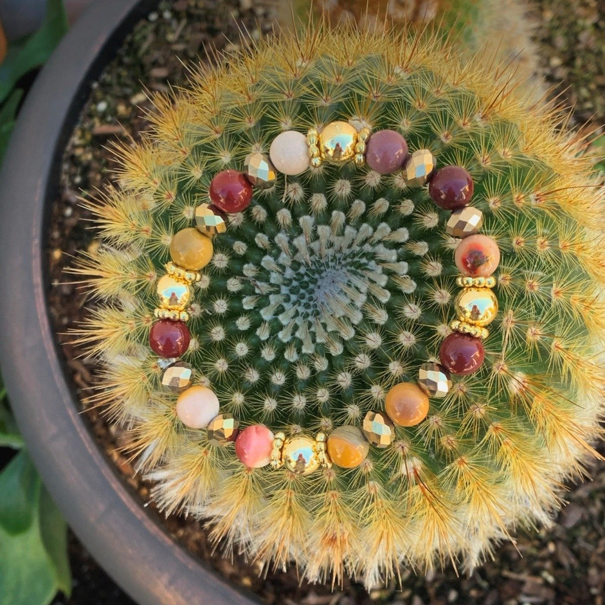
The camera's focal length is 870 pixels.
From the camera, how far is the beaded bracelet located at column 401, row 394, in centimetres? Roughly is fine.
16 centimetres.
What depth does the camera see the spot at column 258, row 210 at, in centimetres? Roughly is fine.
Maybe 18 centimetres.
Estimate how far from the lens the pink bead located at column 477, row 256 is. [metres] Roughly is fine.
That's 0.15 metres.
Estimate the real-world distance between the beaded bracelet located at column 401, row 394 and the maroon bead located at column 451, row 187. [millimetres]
It's about 38 millimetres.
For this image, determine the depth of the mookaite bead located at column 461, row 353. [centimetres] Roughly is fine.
It's about 16 centimetres away.
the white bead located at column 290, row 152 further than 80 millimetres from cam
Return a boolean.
true
